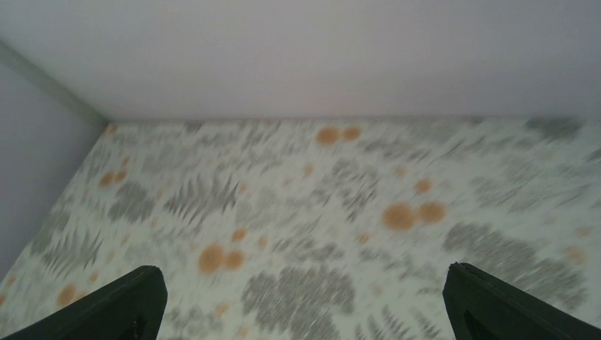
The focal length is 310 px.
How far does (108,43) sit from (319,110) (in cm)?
37.0

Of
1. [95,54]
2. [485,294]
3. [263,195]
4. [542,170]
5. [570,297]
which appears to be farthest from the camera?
[95,54]

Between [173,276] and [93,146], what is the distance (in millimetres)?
473

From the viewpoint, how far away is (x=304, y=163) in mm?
490

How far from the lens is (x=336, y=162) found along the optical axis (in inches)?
18.49

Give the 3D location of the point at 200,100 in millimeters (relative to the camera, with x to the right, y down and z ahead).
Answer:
(-194, -139, 583)

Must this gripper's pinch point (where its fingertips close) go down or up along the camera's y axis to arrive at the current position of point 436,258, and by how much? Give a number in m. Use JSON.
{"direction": "down", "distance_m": 0.066}

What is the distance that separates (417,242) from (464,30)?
0.243m

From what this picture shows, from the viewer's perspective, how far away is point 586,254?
1.003ft

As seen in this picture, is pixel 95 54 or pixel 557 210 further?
pixel 95 54

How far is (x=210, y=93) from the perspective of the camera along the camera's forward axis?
21.69 inches

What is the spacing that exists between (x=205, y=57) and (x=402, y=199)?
0.360 m

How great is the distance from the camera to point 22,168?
0.657 meters

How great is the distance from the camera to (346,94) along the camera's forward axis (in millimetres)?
459

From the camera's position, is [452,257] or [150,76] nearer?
[452,257]

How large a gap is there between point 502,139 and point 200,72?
1.523 feet

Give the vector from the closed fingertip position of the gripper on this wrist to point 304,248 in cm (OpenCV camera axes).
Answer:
(0.2, 7.0, 32.0)

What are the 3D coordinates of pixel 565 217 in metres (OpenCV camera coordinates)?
(0.288, 0.048, 0.328)

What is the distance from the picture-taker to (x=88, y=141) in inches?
30.31

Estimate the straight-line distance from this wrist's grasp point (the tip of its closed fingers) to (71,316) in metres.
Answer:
0.060

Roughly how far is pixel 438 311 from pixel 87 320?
0.345 m

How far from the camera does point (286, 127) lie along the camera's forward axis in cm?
54.4

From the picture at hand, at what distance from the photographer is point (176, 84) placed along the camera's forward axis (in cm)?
55.7

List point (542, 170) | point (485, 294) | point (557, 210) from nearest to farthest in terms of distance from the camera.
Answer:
point (485, 294) → point (557, 210) → point (542, 170)

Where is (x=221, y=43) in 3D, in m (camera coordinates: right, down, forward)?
(-0.115, -0.185, 0.433)

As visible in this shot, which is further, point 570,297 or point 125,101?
point 125,101

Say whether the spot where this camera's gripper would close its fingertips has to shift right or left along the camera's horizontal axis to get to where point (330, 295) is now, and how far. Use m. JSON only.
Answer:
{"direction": "right", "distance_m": 0.033}
